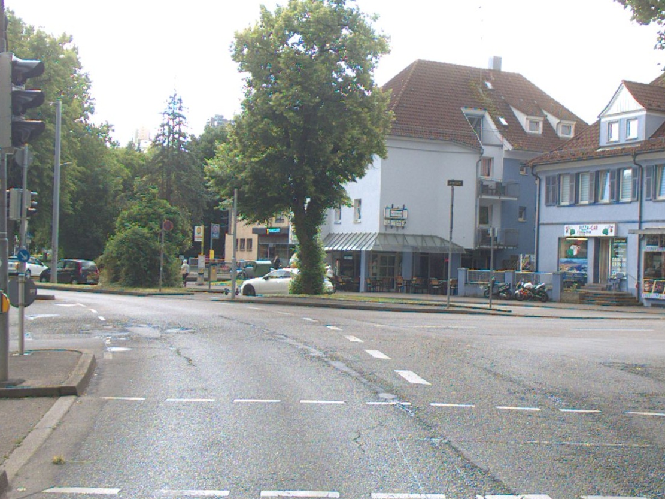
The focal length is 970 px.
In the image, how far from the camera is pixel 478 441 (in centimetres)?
813

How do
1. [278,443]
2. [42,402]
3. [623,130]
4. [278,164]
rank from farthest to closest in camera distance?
[623,130] → [278,164] → [42,402] → [278,443]

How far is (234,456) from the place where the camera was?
7424 mm

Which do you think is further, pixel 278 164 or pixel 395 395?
pixel 278 164

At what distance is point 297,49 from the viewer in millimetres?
35380

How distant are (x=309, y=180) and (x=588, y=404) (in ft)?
87.8

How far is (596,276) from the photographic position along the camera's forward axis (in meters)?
50.2

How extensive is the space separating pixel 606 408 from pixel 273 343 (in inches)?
313

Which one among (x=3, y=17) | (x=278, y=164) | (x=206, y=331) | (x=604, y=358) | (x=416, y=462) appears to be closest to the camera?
(x=416, y=462)

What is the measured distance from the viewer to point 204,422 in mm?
8873

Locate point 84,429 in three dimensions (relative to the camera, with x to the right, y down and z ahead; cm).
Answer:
(-213, 147, 841)

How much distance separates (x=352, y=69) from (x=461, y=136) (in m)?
24.0

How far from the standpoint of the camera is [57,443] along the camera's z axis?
7621mm

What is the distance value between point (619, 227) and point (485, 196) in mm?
11180

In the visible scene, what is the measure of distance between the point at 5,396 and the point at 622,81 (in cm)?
4382

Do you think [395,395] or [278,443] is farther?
[395,395]

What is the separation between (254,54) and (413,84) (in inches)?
1055

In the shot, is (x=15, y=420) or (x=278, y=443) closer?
(x=278, y=443)

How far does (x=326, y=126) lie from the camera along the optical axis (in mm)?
37735

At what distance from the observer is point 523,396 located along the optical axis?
11.2 m

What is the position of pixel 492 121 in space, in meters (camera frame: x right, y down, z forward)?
(10.26, -7.81, 61.53)

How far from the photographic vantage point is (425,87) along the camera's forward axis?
61818 mm

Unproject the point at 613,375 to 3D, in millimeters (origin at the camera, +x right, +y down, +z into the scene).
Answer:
(4151, 1773, 14111)
